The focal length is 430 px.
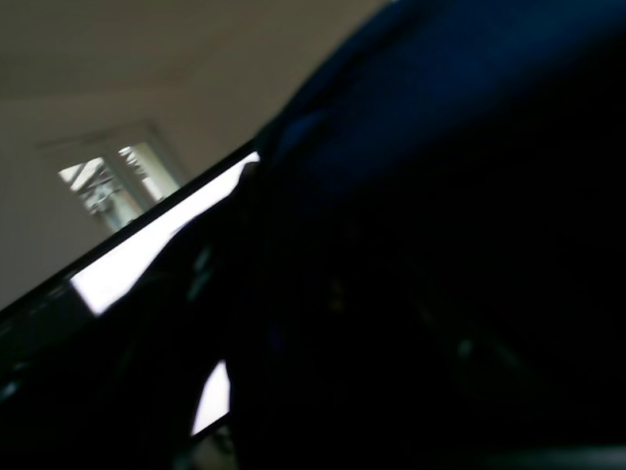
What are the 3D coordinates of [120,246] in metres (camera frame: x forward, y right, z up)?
(0.613, -0.281, -0.016)

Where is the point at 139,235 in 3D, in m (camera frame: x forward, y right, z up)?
(0.614, -0.253, 0.000)

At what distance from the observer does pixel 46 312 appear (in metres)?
0.610

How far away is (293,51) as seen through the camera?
1.616 meters

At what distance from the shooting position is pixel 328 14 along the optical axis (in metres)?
1.596

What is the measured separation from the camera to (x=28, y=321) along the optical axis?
0.609 meters

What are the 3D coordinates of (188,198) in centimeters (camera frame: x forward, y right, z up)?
(61.2, -18.0, 5.2)

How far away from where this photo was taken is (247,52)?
1606 mm

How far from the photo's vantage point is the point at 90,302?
61.7cm

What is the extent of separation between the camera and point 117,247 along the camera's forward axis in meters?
0.613

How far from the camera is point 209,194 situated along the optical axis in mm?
616

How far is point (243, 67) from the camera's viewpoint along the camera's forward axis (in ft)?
5.334
